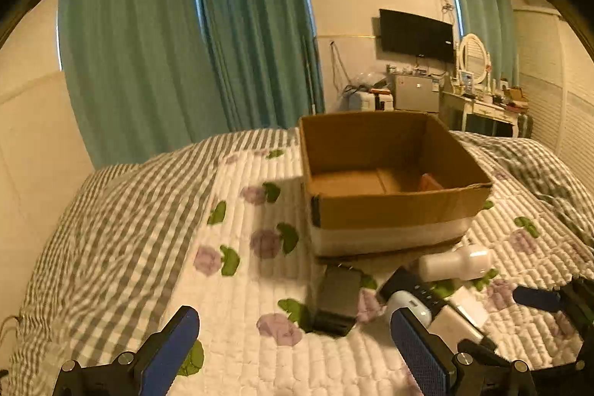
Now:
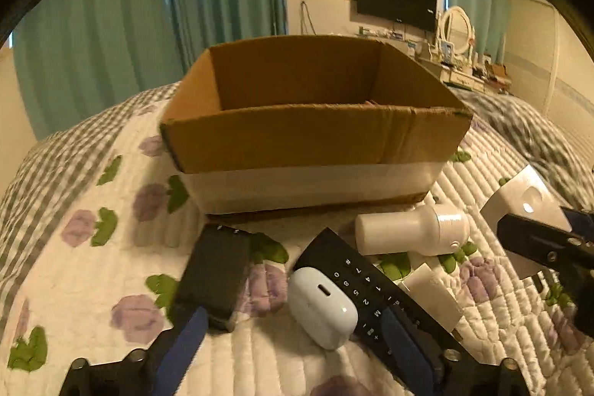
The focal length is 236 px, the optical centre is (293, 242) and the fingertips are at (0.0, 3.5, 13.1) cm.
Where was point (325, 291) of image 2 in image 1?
[414, 304]
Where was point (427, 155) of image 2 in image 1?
[464, 214]
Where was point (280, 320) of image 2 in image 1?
[378, 326]
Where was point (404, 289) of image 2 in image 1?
[452, 303]
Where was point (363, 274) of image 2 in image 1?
[426, 294]
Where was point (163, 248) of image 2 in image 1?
[285, 279]
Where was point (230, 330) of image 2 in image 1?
[345, 334]
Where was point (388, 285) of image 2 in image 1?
[442, 301]
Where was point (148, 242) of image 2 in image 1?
[272, 275]
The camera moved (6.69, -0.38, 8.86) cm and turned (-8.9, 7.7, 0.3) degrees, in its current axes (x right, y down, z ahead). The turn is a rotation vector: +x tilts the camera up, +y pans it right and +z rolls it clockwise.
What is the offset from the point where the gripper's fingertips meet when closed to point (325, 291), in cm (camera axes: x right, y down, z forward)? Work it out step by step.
Same point in image 1: (414, 304)
Lens distortion: too large to triangulate
Depth ≈ 12.3 cm
Right of the camera = (x − centre x) × depth ÷ focal length = (325 − 293) × 12.3 ÷ 236 = 1.7 cm
Down from the camera = (y − centre y) × depth ÷ focal length = (291 − 242) × 12.3 ÷ 236 = 2.6 cm
From the fingertips = (right, down, depth) − fingertips = (1.7, 2.6, 12.3) − (0.0, 3.5, 13.1) = (1.7, -0.9, -0.8) cm
Between the fingers? maybe
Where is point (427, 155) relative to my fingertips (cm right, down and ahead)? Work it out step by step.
Same point in image 1: (464, 214)
Lens distortion: too large to triangulate
Depth ≈ 14.7 cm
Right of the camera ≈ 10.0 cm
Down from the camera ≈ -6.5 cm
From the fingertips = (right, down, depth) − fingertips = (10.0, -6.5, 14.7) − (0.0, 3.5, 13.1) = (10.0, -10.0, 1.6) cm
Between the fingers? no
